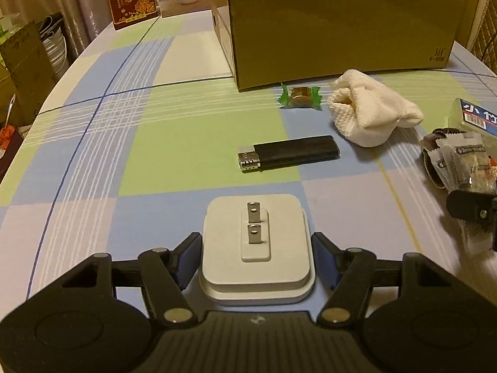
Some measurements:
Measuring sideways from the open cardboard box at 337,26, which edge of the frame, right or left, could a ruler reach in the shortest distance?
1: right
2: left
1
After flipping this image so left swaps with right, is the white cloth at 369,113 on the right or left?
1: left
2: right
1
Does the green-wrapped candy at 301,97 fail to be nearer the camera than the white plug charger?
1: yes
2: no
1
Is there more horizontal room between the white cloth at 369,113 and the right edge of the photo than between it and the left edge?
1: yes
2: no
2
Which way should the camera turn, left or right, for the open cardboard box at 337,26 to leave the frame before whatever is at the centre of the current view does?
1: right
2: left
2
A curtain is lowered over the photo from its top edge. Which of the green-wrapped candy at 301,97 or the black lighter gets covered first?
1: the black lighter
2: the green-wrapped candy
2
